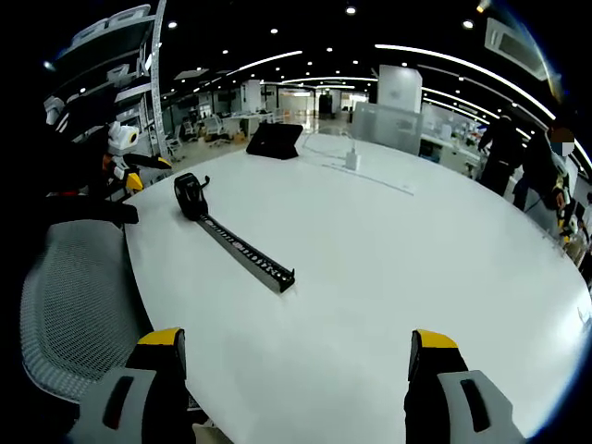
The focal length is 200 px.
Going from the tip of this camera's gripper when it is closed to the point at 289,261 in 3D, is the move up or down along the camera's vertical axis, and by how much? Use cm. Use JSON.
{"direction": "up", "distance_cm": 2.6}

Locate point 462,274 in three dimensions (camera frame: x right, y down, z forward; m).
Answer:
(0.274, 0.065, 0.236)

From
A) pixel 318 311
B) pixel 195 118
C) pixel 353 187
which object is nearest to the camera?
pixel 318 311

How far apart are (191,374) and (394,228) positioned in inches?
14.88

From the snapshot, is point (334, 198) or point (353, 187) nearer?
point (334, 198)

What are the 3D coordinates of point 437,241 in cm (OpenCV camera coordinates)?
(26.0, 1.3, 30.1)

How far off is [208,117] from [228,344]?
5.251 metres

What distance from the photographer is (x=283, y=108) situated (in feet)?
15.232

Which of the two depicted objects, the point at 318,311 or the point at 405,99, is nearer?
the point at 318,311

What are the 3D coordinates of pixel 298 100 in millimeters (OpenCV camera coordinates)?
(6, -3956, 4776)

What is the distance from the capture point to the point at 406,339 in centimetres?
17.3

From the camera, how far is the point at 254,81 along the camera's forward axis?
4.357m

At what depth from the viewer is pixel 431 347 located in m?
0.074

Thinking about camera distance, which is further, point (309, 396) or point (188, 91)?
point (188, 91)

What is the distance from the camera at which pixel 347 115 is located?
15.215 feet

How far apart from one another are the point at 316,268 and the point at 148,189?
2.101ft

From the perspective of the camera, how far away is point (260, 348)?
0.567 ft

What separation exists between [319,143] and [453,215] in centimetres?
66.1

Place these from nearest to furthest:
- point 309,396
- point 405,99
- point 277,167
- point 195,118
point 309,396
point 277,167
point 405,99
point 195,118

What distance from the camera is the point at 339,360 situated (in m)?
0.163

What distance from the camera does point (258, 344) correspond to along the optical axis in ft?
0.577

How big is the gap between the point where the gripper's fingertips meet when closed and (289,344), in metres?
0.073

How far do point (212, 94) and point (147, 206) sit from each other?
5940 mm

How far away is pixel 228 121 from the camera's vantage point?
3.630 meters

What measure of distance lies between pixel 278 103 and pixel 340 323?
6005 mm

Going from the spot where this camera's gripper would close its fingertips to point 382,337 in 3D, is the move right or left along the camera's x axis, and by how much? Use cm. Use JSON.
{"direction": "right", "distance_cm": 8.8}

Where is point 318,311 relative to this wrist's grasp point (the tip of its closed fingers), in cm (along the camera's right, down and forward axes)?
(1.9, 2.4, 8.3)
